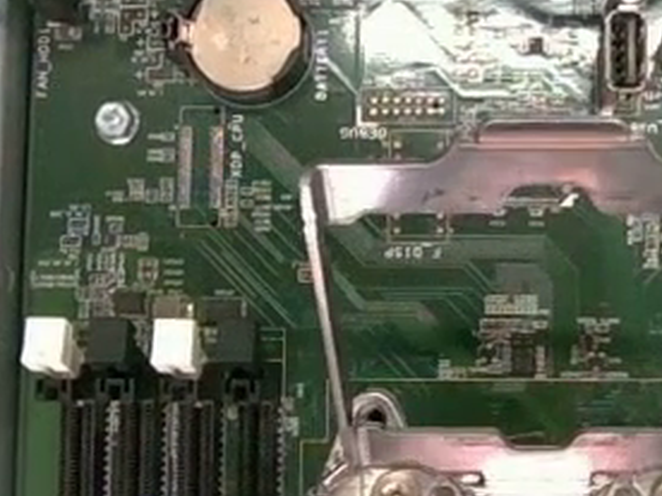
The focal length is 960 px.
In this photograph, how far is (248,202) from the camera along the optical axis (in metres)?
0.172

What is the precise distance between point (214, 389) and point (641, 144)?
0.083 metres

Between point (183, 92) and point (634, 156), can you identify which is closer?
point (634, 156)

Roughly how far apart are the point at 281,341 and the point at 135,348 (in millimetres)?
25

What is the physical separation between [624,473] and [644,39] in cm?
7.2

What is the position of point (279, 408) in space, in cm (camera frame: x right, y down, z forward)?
(-0.8, 2.8, 16.6)

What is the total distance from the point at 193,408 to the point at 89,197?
0.042m

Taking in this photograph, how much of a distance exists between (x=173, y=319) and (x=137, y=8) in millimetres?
61

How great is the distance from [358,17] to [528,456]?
83 millimetres

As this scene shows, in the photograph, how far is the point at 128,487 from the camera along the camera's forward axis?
0.167 meters

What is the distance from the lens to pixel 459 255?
0.165 metres

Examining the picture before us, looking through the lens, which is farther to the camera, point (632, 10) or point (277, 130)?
point (277, 130)

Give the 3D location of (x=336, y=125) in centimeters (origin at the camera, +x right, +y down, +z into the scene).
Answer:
(0.2, -2.1, 17.1)

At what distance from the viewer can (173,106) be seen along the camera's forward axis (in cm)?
17.7

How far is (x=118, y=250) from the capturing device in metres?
0.175

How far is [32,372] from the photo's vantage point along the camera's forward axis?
17.2 cm

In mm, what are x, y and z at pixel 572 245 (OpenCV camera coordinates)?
(42, 0, 162)

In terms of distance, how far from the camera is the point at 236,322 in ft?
0.516

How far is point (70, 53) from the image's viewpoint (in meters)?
0.181

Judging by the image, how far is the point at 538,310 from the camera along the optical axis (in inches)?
6.35
